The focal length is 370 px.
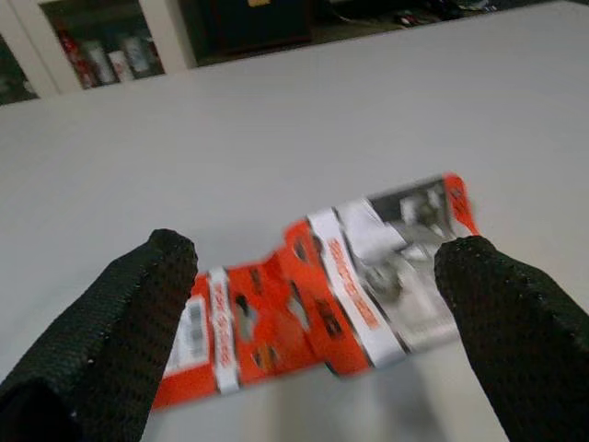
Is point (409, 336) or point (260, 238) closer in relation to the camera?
point (409, 336)

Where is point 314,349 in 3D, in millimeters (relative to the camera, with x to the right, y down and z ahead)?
(7, 49, 132)

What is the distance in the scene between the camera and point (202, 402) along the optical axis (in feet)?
0.401

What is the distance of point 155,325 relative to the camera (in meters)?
0.074

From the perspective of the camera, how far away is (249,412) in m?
0.118

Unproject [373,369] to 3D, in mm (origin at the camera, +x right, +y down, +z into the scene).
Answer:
(26, 52, 122)

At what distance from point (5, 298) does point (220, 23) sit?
89.2cm

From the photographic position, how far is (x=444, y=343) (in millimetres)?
124

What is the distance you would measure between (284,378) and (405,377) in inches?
1.58

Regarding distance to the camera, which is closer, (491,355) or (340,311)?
(491,355)

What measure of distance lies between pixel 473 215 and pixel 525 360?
0.113 meters

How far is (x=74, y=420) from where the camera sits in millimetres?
52

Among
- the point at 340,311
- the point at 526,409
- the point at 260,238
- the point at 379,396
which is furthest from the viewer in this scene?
the point at 260,238

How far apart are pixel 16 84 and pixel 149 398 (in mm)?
1294

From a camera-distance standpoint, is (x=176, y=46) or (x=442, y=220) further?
(x=176, y=46)

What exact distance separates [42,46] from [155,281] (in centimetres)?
109.1

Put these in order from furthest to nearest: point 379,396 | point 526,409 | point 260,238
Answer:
point 260,238 > point 379,396 > point 526,409

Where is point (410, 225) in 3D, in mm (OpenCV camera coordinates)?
(53, 5, 166)

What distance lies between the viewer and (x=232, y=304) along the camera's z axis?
5.96 inches

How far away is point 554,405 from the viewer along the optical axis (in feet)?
0.198

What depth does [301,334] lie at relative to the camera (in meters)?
0.138

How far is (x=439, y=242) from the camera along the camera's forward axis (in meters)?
0.159

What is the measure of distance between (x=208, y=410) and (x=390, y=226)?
104mm
